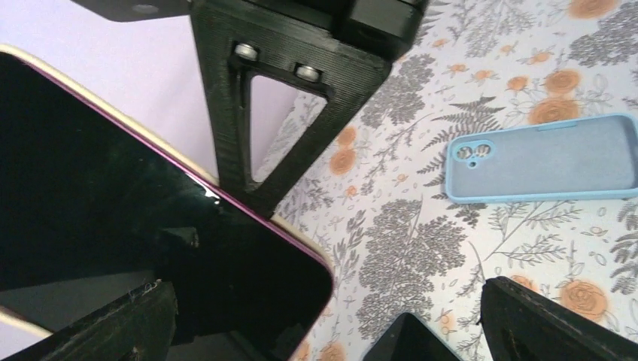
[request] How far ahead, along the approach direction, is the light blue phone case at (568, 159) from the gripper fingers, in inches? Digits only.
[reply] 7.9
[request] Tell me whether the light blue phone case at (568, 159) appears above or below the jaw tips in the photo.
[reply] above
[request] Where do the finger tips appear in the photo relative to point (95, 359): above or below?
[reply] above
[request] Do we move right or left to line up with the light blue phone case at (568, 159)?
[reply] right
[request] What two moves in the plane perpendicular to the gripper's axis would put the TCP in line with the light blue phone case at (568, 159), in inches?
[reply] 8.6 right, then 1.3 down
